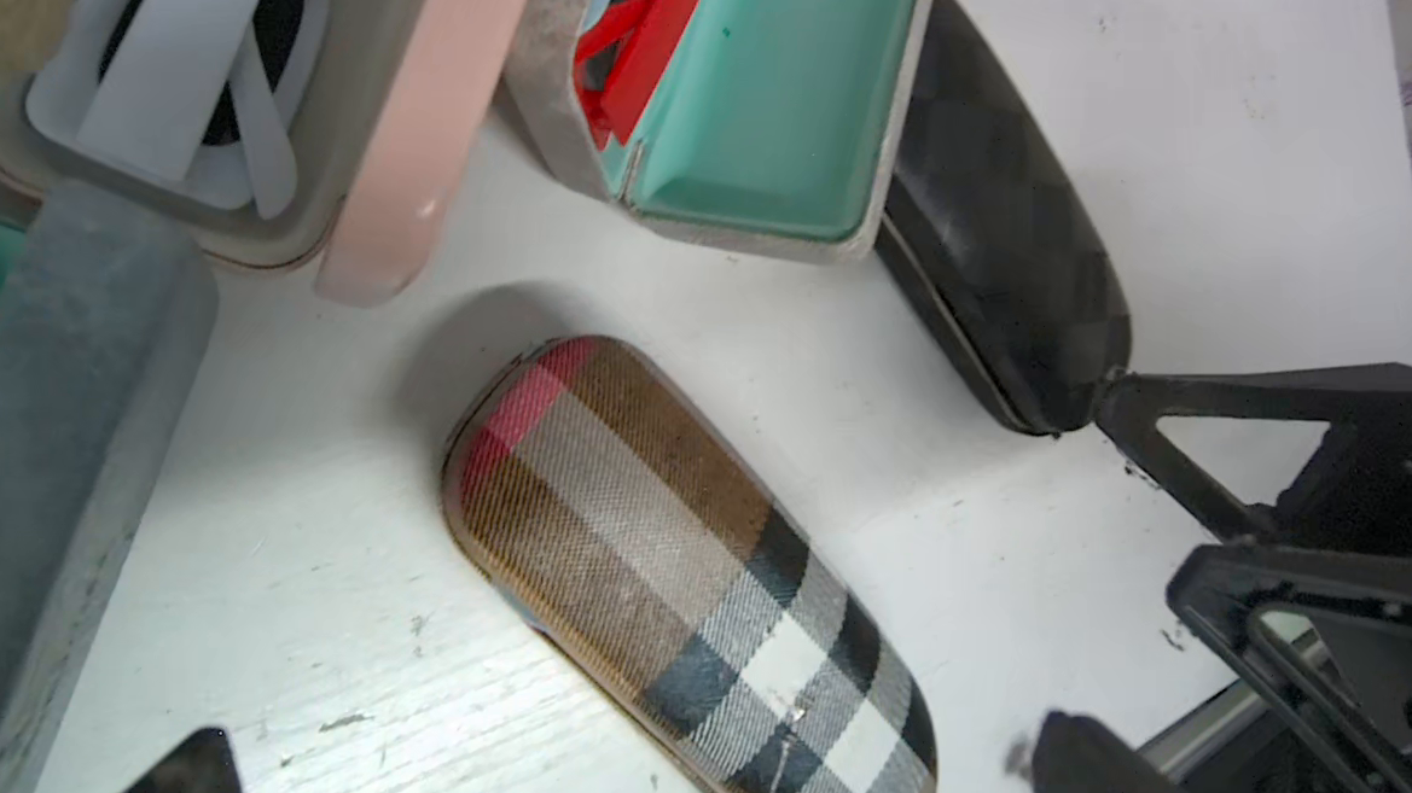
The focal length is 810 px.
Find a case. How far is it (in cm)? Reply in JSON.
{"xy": [995, 258], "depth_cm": 25.2}
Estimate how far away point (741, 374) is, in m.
0.245
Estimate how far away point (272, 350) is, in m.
0.186
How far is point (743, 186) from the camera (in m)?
0.218
